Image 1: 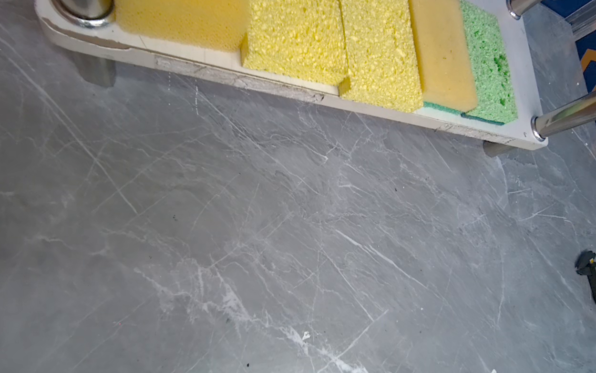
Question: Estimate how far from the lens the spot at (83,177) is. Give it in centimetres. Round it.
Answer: 22 centimeters or so.

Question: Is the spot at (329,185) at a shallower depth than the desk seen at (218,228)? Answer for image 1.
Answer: no

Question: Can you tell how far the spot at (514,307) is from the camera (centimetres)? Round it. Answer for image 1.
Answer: I'd estimate 39 centimeters.

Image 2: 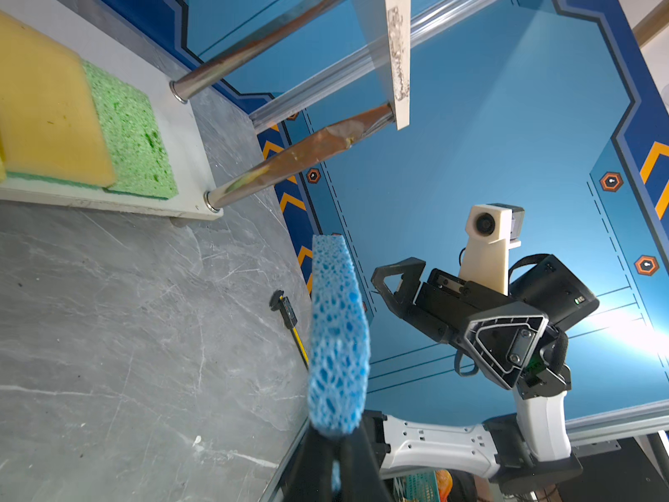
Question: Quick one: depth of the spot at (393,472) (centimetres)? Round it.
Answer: Estimated at 48 centimeters.

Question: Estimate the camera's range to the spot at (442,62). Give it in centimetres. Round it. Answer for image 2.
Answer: The camera is 74 centimeters from the spot at (442,62).

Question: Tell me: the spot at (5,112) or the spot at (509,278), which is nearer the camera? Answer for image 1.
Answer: Looks like the spot at (5,112).

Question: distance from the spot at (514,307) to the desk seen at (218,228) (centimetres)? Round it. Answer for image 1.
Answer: About 38 centimeters apart.

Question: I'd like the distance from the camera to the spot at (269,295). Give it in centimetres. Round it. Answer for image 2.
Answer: Estimated at 59 centimeters.

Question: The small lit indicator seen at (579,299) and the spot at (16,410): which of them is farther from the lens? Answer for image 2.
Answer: The small lit indicator seen at (579,299) sits farther back.

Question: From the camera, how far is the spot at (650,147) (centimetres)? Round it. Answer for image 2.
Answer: Approximately 64 centimeters.

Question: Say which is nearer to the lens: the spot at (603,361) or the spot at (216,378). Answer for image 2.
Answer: The spot at (216,378) is closest.

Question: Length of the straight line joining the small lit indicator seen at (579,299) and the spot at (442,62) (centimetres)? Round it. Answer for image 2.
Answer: About 69 centimeters, straight-line.

